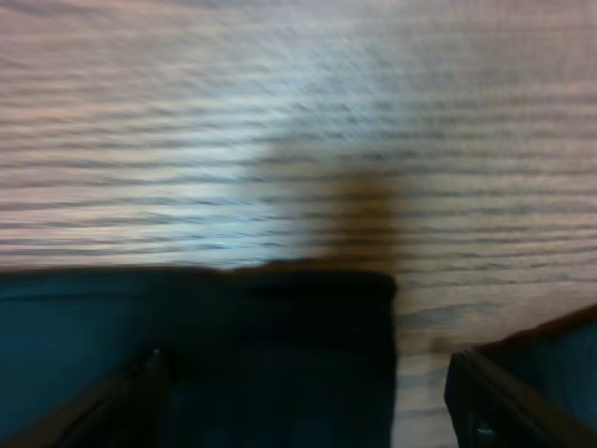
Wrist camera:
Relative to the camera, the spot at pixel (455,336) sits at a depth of 4 inches.
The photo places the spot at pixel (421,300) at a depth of 4 inches.
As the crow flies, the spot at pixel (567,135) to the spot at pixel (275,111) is 3 inches.
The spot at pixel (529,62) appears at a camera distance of 4 inches.
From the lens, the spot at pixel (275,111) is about 4 inches away.
